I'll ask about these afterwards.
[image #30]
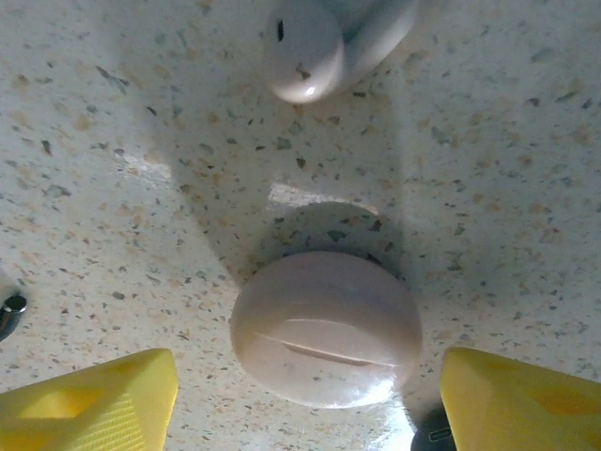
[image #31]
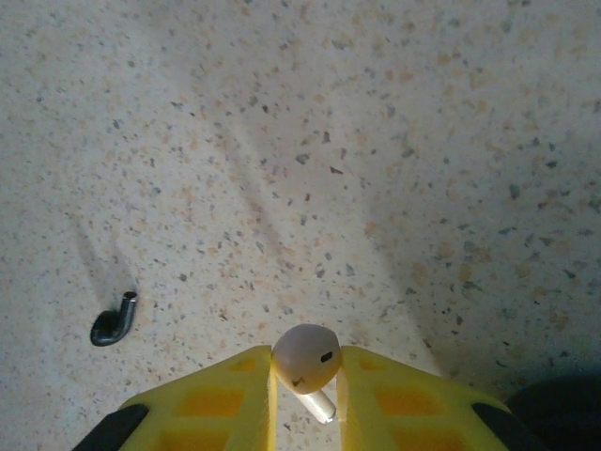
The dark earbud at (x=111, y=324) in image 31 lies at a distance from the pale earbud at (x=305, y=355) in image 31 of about 5 in.
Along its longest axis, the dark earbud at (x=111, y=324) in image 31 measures 1 in.
